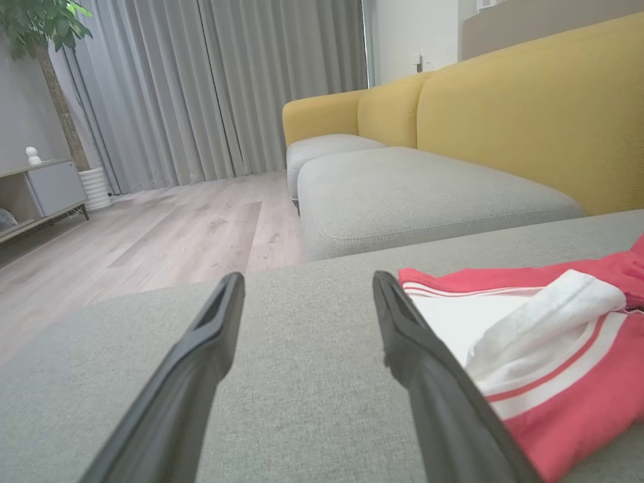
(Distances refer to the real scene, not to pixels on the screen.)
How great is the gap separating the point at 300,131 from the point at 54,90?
79.28 inches

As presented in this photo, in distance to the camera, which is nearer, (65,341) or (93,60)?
(65,341)

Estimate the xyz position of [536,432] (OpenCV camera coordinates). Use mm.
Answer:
(115, 102, 171)

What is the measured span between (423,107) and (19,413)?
1.628 meters

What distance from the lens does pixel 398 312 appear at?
0.273ft

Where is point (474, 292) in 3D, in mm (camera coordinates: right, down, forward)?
(128, 43, 279)

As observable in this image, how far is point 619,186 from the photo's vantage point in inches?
25.40

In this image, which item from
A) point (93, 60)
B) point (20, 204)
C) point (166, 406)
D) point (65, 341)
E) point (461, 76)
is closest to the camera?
point (166, 406)

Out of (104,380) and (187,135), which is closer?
(104,380)

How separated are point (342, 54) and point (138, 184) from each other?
99.56 inches

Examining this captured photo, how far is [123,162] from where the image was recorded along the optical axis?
3.391 m

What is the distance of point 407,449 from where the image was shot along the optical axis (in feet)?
0.606

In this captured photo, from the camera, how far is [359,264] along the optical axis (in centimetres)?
42.1

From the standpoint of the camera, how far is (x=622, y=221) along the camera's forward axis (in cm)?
45.2

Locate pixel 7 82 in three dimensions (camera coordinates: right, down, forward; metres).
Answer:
(-2.348, -1.196, 2.279)

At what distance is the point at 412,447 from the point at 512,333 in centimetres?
9.4

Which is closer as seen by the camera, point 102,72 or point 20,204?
point 20,204

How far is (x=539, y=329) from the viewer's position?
21.0 cm

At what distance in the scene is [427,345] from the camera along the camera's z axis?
7.2cm

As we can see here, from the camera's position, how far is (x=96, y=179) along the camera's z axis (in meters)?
2.741

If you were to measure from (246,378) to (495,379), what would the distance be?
0.566 feet

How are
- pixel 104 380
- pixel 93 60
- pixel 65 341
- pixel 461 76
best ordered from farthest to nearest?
1. pixel 93 60
2. pixel 461 76
3. pixel 65 341
4. pixel 104 380

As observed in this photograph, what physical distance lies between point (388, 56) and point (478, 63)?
1814 millimetres
